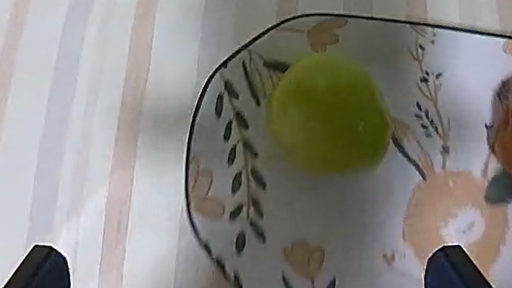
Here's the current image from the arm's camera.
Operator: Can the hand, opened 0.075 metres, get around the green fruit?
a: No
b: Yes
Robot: b
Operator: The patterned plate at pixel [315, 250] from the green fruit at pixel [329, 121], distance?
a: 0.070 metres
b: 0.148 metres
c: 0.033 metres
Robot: a
